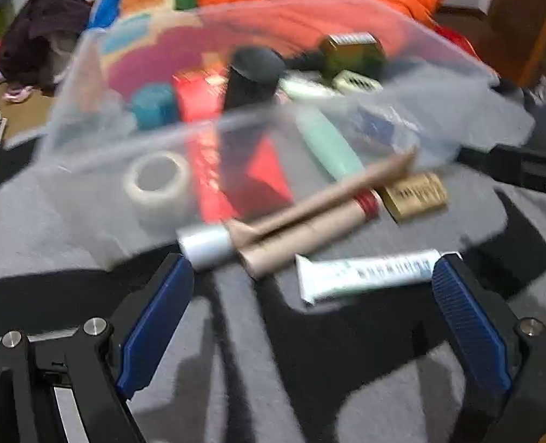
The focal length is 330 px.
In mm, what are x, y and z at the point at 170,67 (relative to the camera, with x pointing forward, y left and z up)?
(243, 88, 122)

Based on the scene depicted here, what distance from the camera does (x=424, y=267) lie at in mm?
151

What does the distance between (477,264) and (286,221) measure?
11.2cm

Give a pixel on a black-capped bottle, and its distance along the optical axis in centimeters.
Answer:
(251,78), 11.9 centimeters

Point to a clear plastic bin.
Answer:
[248,113]

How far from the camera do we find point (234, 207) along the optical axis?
0.172 metres

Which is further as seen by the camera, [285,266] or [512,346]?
[285,266]

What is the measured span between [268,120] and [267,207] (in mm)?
59

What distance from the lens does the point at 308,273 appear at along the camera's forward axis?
0.157 m

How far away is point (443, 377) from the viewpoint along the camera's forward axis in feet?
0.421

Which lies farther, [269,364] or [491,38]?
[491,38]

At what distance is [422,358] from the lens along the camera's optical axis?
135mm

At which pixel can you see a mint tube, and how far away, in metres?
(330, 143), 0.156 metres

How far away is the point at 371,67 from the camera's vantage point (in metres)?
0.264

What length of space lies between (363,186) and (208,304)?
0.102 metres

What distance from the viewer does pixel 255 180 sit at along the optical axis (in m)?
0.160

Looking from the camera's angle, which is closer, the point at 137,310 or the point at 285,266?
the point at 137,310

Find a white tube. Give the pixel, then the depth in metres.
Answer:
(367, 273), 0.154 metres

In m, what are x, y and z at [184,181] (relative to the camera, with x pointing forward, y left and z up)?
(0.145, 0.040, 0.017)

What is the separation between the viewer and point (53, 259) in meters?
0.167

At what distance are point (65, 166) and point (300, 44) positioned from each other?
228 millimetres
